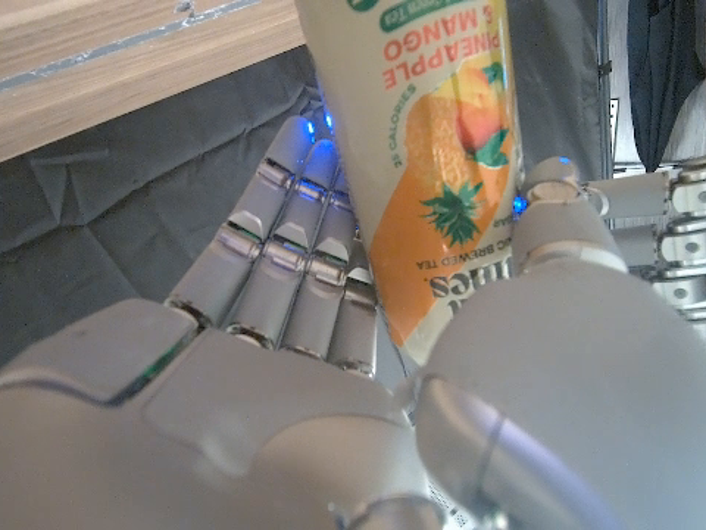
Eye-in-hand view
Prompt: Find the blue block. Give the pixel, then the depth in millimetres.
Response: not in frame

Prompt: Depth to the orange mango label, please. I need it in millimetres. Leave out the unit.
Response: 95

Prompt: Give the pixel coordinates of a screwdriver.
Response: no screwdriver in view

